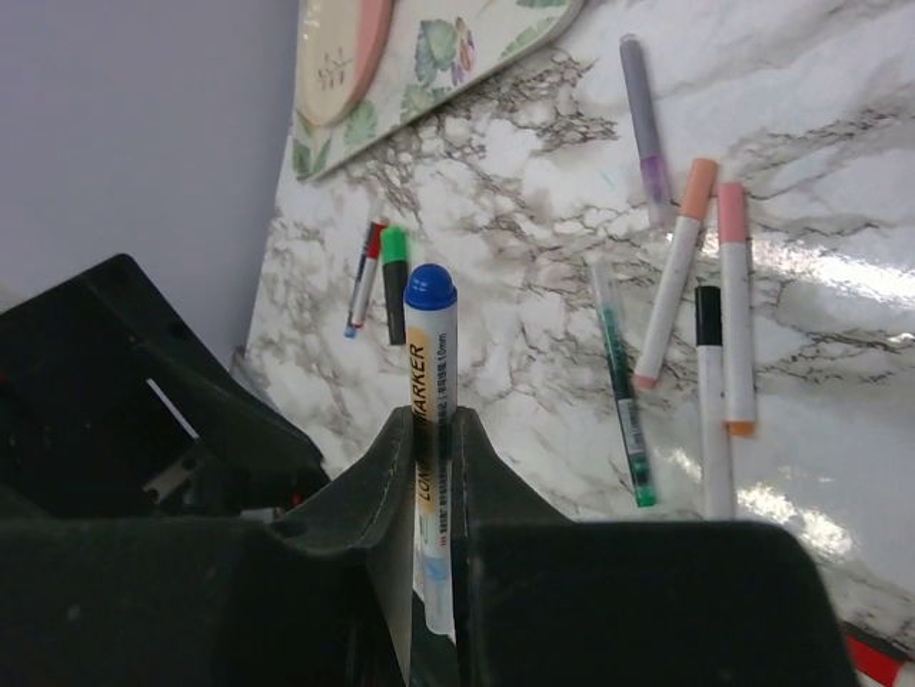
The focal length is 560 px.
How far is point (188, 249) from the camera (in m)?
0.760
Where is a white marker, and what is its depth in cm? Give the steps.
Location: (701, 182)
Edge pixels: (643, 386), (707, 159)
Size in the image = √((707 − 643)² + (386 − 159)²) = 236 px
Physical size ≈ 12.2 cm
Distance from the camera = focal length × physical size / size in the image = 560 × 12.2 / 236 = 28.9 cm
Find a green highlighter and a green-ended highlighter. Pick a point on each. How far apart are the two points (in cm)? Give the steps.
Green highlighter: pixel (395, 271), depth ≈ 49.5 cm
Green-ended highlighter: pixel (602, 279), depth ≈ 33.0 cm
Difference in the image plane ≈ 14.4 cm
Depth difference = 49.5 − 33.0 = 16.5 cm
Straight-line distance = √(difference in the image plane² + depth difference²) = √(14.4² + 16.5²) = 21.9 cm
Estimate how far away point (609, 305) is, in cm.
32.6
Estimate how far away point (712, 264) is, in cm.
28.7
